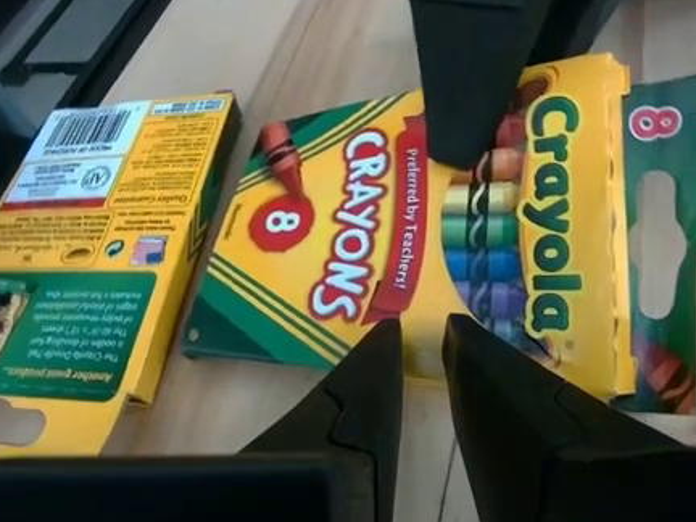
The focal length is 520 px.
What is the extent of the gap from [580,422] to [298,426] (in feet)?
0.115

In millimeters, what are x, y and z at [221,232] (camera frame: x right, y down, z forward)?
(-31, -7, 135)

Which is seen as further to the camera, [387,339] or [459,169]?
[459,169]

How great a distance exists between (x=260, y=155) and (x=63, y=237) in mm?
61

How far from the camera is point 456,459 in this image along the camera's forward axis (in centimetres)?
10.5

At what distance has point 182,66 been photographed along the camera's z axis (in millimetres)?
194

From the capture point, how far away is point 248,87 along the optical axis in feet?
0.589

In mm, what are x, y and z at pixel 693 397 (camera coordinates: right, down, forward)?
(68, 27, 99)

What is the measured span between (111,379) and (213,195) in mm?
57

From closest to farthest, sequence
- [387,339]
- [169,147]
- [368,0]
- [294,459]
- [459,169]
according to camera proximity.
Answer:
1. [294,459]
2. [387,339]
3. [459,169]
4. [169,147]
5. [368,0]

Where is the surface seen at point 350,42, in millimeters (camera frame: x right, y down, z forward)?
(1, -73, 177)

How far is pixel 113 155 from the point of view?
0.539 ft

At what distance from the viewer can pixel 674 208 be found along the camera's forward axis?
116mm

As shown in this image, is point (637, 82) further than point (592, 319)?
Yes

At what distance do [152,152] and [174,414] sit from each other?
0.257 feet

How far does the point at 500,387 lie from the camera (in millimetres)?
78

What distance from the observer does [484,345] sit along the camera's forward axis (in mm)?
92

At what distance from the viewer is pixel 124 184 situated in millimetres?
157

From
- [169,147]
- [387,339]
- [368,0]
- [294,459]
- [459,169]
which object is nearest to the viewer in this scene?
[294,459]

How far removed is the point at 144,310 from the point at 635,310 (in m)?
0.114

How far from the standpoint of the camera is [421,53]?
0.372ft

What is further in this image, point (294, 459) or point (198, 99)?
point (198, 99)
